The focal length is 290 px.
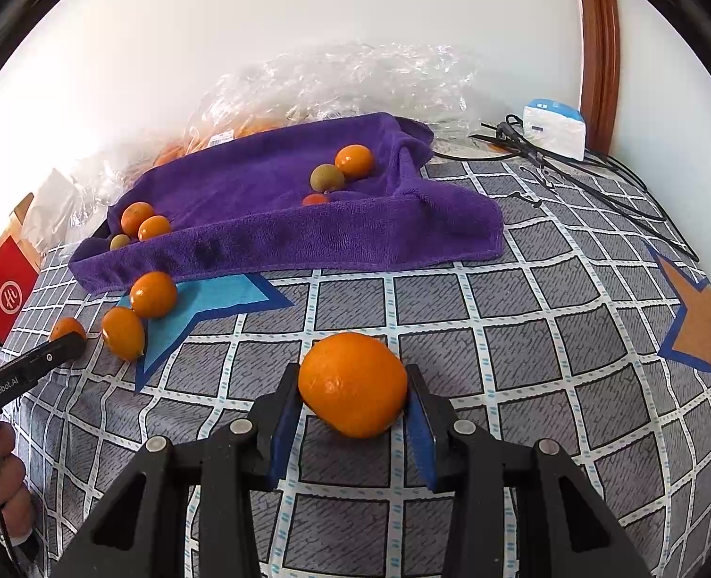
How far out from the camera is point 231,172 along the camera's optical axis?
0.308m

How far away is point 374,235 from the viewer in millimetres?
162

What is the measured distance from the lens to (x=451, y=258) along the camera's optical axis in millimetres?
165

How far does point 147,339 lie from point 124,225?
16.2 cm

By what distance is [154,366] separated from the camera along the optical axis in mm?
140

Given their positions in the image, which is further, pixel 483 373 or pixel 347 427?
pixel 483 373

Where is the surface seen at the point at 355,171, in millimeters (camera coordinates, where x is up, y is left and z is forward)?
(99, -1, 230)

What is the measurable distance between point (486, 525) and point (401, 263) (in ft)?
0.462

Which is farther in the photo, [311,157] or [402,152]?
[311,157]

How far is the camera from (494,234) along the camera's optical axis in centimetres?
16.3

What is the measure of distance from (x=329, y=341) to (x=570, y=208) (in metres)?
0.234

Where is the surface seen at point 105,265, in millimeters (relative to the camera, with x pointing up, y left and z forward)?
(22, 209, 177)

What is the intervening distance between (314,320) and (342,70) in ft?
1.210

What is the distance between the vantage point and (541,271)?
0.150m

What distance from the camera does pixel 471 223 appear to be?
0.160 metres

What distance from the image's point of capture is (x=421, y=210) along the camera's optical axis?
6.17 inches

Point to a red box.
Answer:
(5, 293)

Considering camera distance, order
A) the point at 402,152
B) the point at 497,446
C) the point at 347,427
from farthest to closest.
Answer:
the point at 402,152
the point at 347,427
the point at 497,446
